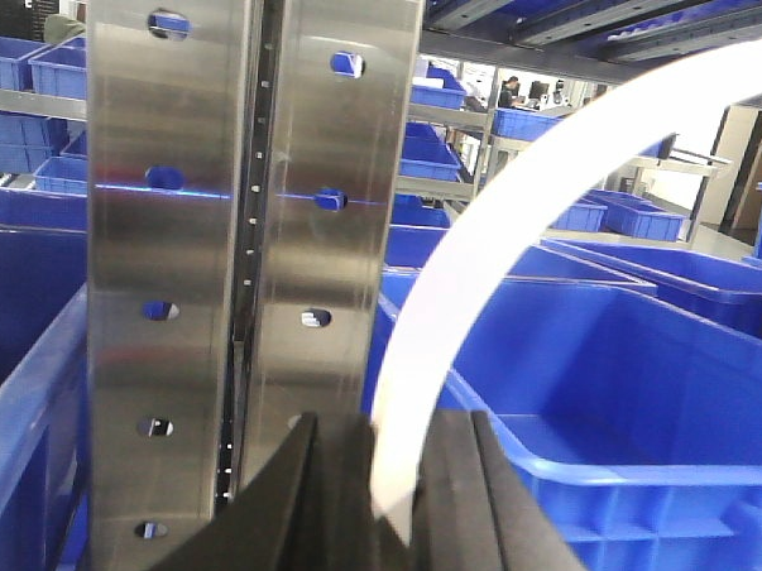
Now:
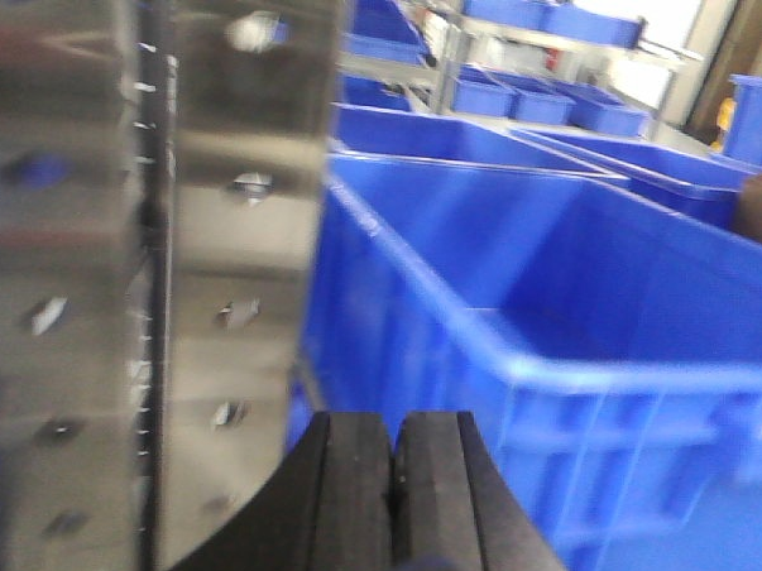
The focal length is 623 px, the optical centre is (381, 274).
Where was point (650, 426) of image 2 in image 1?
[668, 519]
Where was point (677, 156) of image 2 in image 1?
[708, 260]
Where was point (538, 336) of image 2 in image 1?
[581, 442]
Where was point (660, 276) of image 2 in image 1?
[693, 380]
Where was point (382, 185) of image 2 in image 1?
hidden
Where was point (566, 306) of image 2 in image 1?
[607, 411]
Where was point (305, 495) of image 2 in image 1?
on the gripper
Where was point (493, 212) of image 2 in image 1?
[528, 321]
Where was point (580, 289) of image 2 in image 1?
[619, 394]
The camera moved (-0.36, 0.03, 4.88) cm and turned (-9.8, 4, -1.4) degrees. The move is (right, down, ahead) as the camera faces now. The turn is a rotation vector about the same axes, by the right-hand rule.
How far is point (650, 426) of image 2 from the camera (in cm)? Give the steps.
Match in image 1: (668, 519)
Lens distortion: small
Corrected for the turn = (668, 519) rotated by (9.8, -4, 1.4) degrees = (600, 403)
Disparity in x = 600 - 650 = -50 px
Pixels from centre = 600 - 381 = 219 px
Depth = (focal length * move right - pixels from centre * move ahead) / disparity = (623 * (-0.36) - 219 * 4.88) / (-50) = (-224.28 - 1068.72) / (-50) = -1293 / (-50) = 25.9 cm
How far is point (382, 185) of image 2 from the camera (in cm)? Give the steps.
Match in image 1: hidden, so can't triangulate
Depth ≈ 60.6 cm
